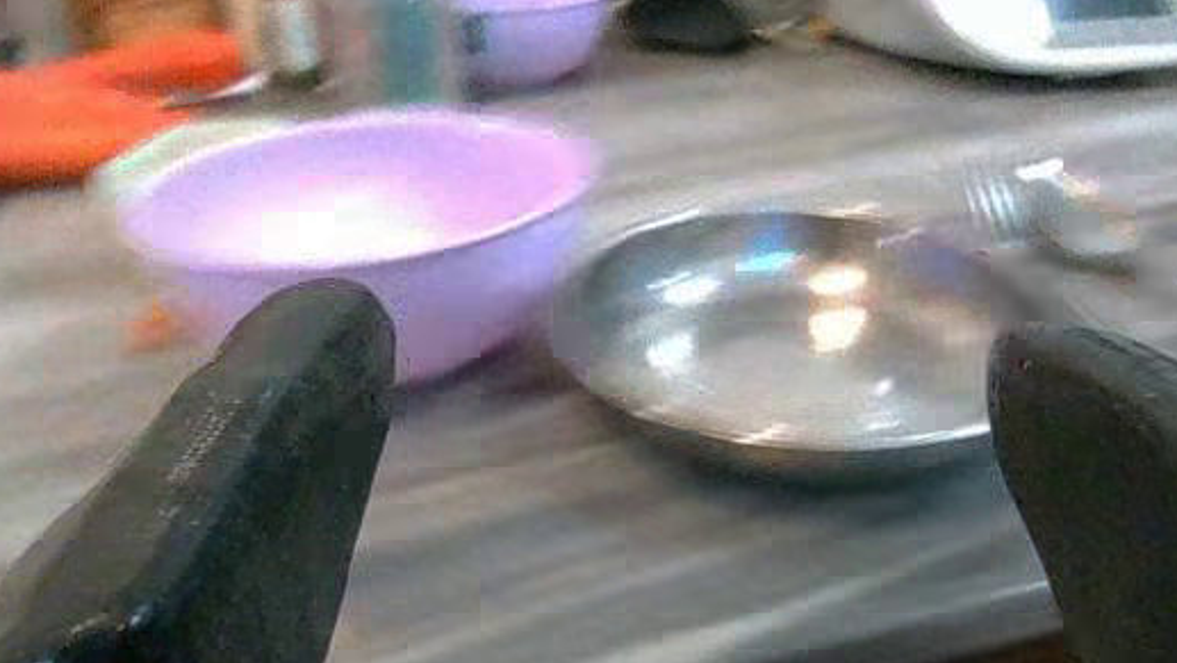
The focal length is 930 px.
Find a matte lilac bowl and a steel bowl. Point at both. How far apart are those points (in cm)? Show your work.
Matte lilac bowl: pixel (447, 210), depth ≈ 34.9 cm
Steel bowl: pixel (804, 347), depth ≈ 31.0 cm
Offset in the image plane ≈ 13.7 cm
Depth offset = 34.9 − 31.0 = 3.9 cm
Straight-line distance = √(offset in the image plane² + depth offset²) = √(13.7² + 3.9²) = 14.2 cm
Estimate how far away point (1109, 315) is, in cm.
33.3
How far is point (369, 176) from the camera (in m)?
0.35
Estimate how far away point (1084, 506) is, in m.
0.08
